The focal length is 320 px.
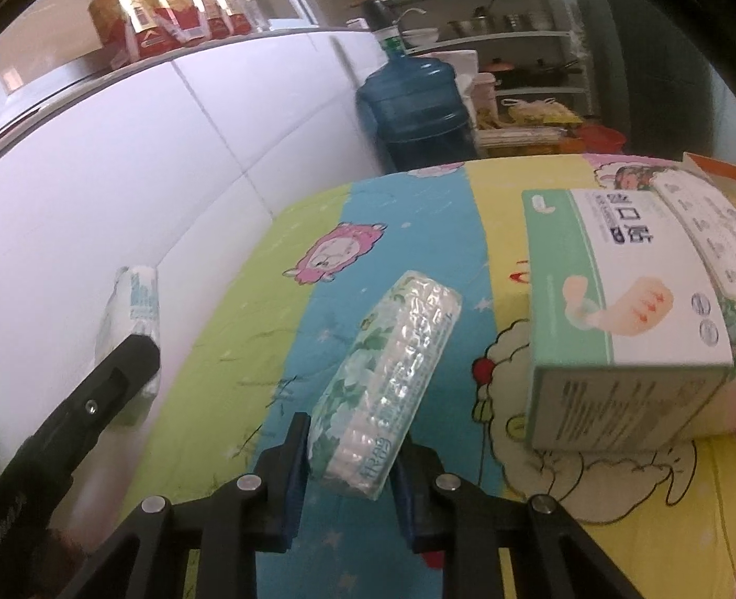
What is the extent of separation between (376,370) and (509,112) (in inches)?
53.75

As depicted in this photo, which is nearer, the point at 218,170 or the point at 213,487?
the point at 213,487

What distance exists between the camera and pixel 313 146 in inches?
20.85

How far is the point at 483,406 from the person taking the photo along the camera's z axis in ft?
0.425

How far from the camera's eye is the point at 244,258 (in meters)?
0.361

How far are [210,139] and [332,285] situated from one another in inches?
10.16

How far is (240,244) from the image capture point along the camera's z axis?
1.171 feet

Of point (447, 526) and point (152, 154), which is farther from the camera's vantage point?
point (152, 154)

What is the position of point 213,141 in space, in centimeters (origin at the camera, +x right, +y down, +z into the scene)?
(-18.0, -19.6, 32.2)

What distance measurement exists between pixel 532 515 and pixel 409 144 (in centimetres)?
89.0

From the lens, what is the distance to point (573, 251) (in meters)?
0.086

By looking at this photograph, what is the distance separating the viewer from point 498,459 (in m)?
0.110

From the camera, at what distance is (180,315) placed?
0.887 feet

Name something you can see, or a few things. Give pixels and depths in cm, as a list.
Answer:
- green box (625, 305): 6.6 cm

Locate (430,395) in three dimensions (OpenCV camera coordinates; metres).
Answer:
(0.030, 0.044, 0.144)

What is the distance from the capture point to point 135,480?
16.8cm

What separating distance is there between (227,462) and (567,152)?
37.91 inches

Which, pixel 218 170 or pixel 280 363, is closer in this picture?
pixel 280 363
